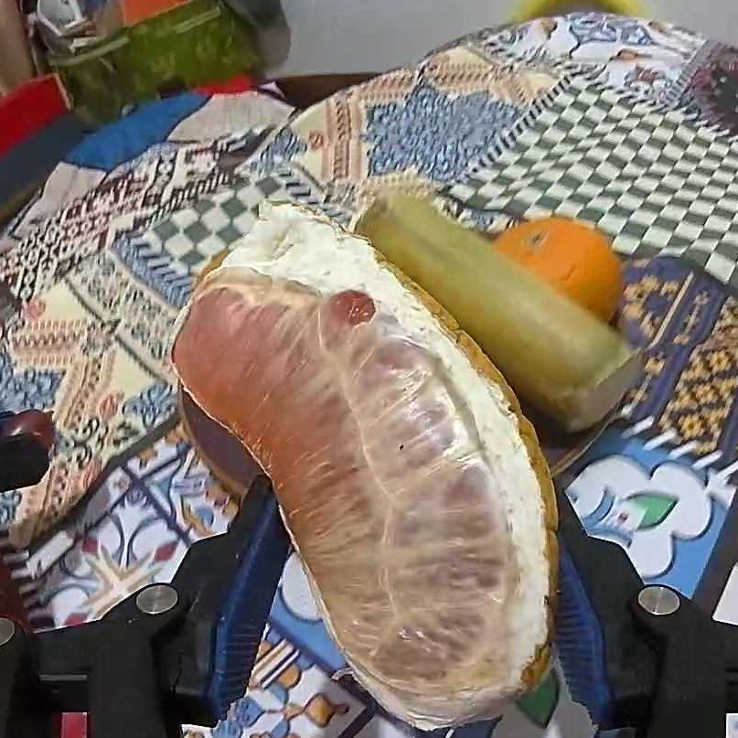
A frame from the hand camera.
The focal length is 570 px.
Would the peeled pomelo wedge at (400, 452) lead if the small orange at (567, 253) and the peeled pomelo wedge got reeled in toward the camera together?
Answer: yes
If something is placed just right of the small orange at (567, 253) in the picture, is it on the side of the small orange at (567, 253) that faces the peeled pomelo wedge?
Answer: no
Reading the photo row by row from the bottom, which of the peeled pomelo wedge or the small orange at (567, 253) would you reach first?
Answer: the peeled pomelo wedge
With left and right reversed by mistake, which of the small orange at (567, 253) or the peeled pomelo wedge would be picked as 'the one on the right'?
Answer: the peeled pomelo wedge
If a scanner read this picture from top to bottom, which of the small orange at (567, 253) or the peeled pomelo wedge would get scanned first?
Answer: the small orange
